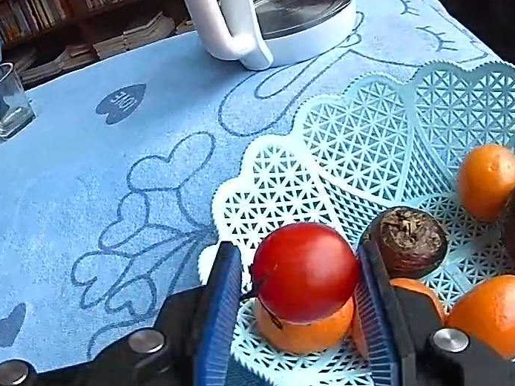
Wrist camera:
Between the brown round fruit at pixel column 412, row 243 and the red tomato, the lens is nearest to the red tomato.
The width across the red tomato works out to 27 mm.
